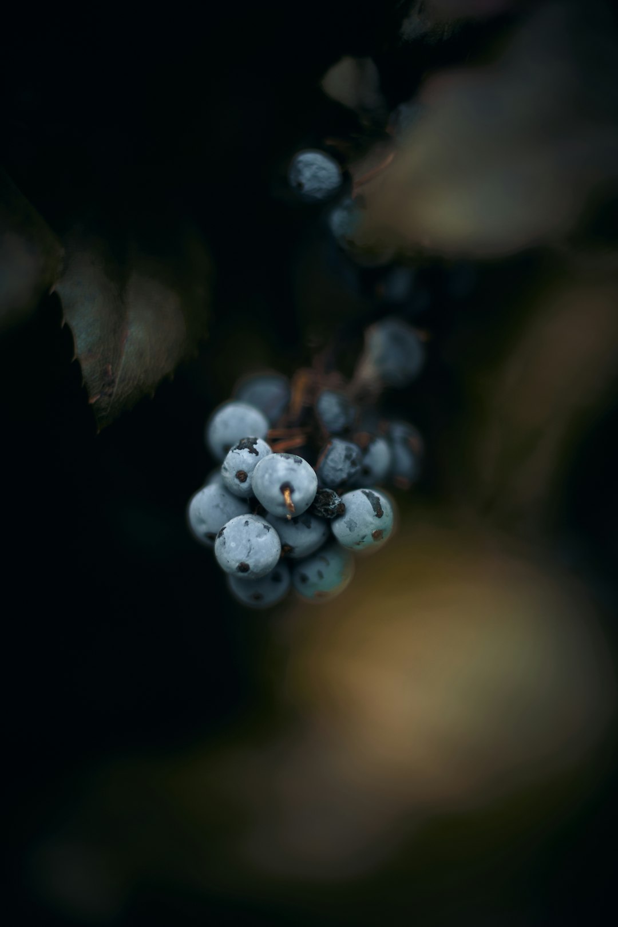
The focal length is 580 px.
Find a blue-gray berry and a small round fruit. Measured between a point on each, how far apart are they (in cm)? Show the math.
Blue-gray berry: pixel (284, 485), depth ≈ 6.8 cm
Small round fruit: pixel (393, 351), depth ≈ 9.8 cm
Gap across the image ≈ 2.8 cm
Depth gap = 9.8 − 6.8 = 3.0 cm
Straight-line distance = √(gap across the image² + depth gap²) = √(2.8² + 3.0²) = 4.1 cm
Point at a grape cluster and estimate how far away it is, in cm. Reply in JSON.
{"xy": [313, 445], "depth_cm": 8.7}
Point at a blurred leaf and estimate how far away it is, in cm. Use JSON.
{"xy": [133, 312], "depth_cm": 8.0}
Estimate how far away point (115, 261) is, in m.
0.082
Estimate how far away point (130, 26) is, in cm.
8.3
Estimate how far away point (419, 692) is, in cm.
13.7
